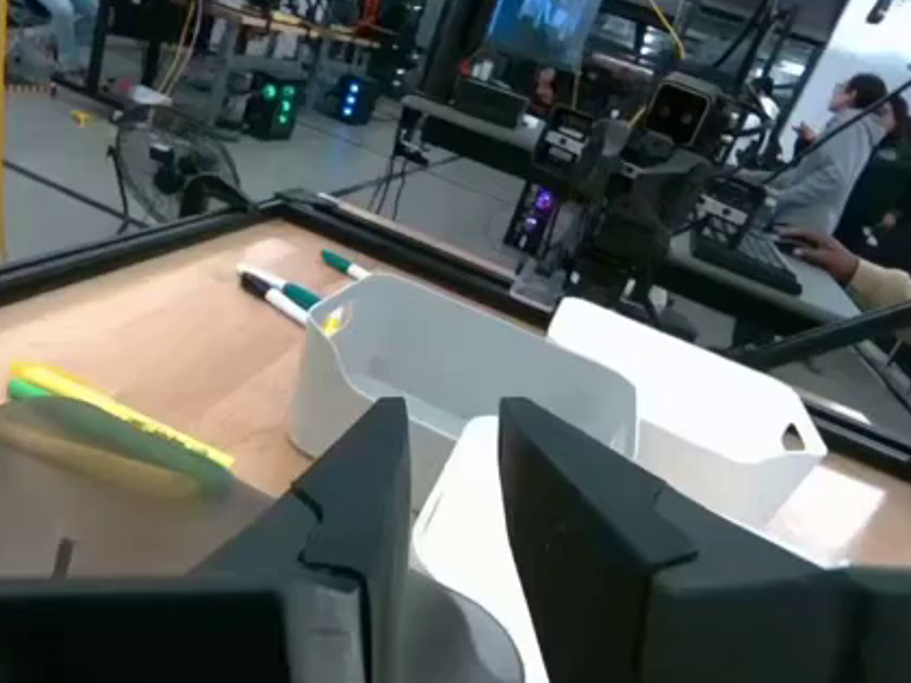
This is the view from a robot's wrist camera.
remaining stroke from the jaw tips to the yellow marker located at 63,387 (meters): 0.25
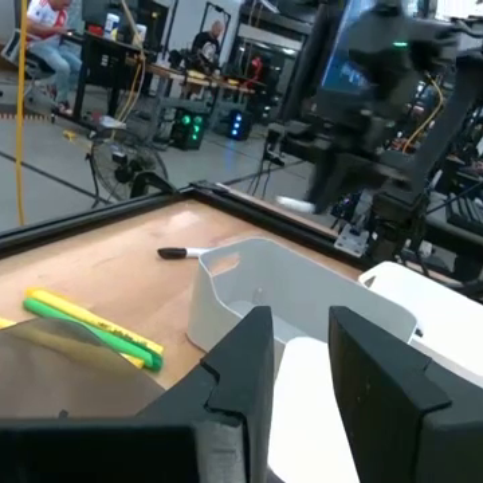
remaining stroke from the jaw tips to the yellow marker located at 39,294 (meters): 0.25
